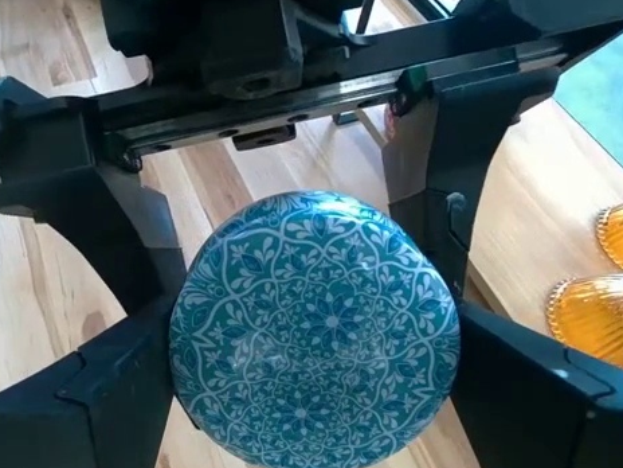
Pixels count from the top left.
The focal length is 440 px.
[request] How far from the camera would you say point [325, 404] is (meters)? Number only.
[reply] 0.090
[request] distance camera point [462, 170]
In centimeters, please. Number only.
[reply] 11.6
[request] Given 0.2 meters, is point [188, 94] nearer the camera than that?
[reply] Yep
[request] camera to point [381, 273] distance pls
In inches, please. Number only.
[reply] 3.3
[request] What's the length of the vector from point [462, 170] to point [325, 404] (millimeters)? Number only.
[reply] 68
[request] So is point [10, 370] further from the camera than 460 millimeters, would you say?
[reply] Nope
